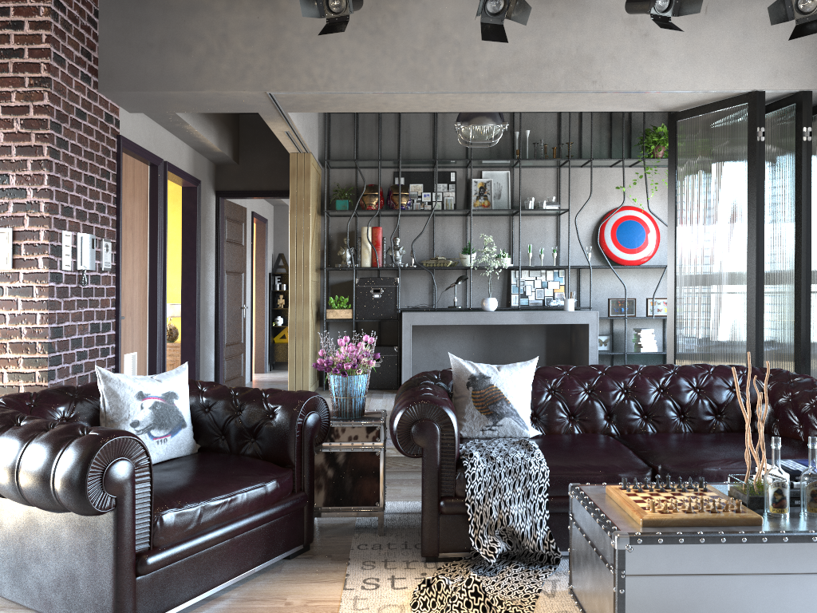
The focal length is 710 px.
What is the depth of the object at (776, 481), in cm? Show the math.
Opposite edges: (777, 436), (777, 516)
Actual size ≈ 29.1 cm
Apparent size = 516 - 436 = 80 px
Distance = focal length × actual size / apparent size = 710 × 29.1 / 80 = 258.3 cm
